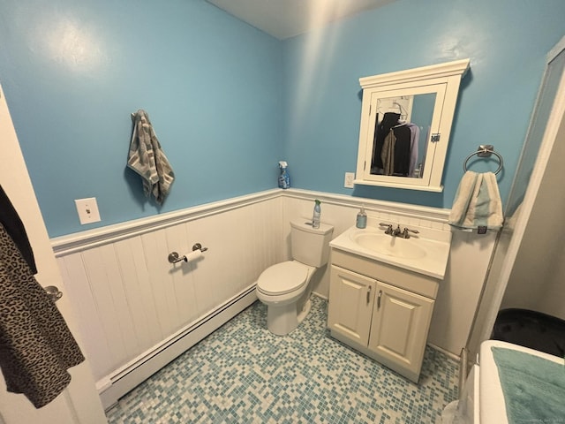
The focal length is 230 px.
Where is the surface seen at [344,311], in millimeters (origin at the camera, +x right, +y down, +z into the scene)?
(422, 674, 1546)

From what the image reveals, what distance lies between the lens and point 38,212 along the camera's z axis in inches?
29.3

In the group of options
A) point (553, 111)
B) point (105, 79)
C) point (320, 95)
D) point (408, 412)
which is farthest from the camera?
point (320, 95)

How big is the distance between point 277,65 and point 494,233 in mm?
1920

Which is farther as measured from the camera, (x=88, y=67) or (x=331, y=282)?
(x=331, y=282)

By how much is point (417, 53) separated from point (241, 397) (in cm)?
227

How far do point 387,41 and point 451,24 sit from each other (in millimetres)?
323

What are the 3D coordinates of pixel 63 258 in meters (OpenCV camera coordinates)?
(-0.97, 0.21, 1.01)

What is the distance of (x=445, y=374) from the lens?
1457 millimetres

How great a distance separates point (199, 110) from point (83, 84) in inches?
22.2

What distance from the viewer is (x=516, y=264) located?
3.57ft

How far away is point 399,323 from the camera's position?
4.36 ft

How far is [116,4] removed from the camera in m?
1.04

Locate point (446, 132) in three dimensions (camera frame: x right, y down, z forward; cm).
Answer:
(94, -46, 131)

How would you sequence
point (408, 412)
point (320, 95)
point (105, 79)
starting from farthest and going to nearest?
point (320, 95)
point (408, 412)
point (105, 79)

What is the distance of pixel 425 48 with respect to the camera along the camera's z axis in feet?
4.33

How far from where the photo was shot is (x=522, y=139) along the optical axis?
117 centimetres

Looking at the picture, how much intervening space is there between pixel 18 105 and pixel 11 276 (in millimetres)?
741

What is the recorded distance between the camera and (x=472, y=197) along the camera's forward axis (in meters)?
1.26

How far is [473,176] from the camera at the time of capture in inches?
48.9

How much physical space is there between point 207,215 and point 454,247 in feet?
5.32

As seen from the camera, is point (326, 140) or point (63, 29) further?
point (326, 140)

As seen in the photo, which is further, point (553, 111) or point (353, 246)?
point (353, 246)
